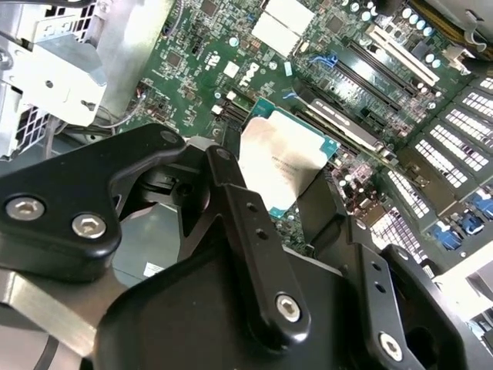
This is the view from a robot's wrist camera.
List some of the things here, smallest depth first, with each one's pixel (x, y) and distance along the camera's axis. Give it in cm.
silver metal bracket: [65, 77], 23.2 cm
silver metal bracket: [470, 31], 24.3 cm
blue connector: [484, 203], 24.3 cm
blue connector: [470, 223], 25.3 cm
blue connector: [447, 237], 26.0 cm
white heat sink: [282, 25], 27.9 cm
blue connector: [330, 61], 29.0 cm
black memory slot: [367, 57], 29.5 cm
green motherboard: [212, 52], 29.9 cm
black memory slot: [340, 66], 30.1 cm
black memory slot: [338, 136], 33.5 cm

